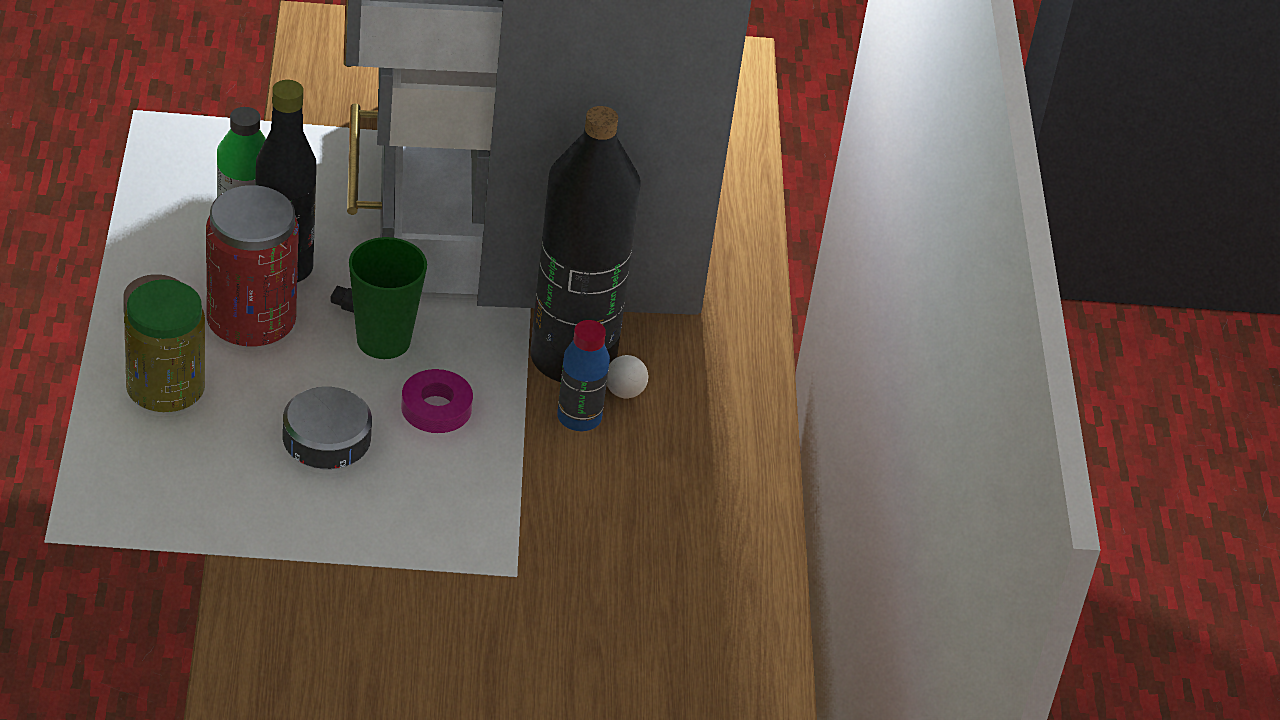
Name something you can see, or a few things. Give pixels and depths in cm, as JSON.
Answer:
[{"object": "ball", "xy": [627, 376], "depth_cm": 288.5}]

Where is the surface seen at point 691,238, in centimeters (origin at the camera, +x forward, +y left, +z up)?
(293.7, -5.2, 12.2)

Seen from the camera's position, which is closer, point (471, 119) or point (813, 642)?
point (471, 119)

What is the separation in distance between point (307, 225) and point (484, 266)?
18.2cm

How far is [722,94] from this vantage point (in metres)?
2.81

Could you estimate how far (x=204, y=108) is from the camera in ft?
13.86

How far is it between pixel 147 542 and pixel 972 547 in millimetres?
771

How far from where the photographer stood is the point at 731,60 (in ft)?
9.12

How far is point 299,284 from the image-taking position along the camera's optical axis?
2984mm

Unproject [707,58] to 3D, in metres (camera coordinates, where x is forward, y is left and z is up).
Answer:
(2.777, -0.064, 0.285)

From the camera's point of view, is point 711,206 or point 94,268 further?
point 94,268

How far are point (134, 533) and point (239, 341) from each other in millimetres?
263

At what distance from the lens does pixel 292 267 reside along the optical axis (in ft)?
9.41

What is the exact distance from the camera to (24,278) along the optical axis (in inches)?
155.01

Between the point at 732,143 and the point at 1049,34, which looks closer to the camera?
the point at 732,143

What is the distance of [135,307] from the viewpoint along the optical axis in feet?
9.09

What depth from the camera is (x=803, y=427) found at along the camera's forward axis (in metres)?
3.64

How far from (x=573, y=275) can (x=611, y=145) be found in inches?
5.73
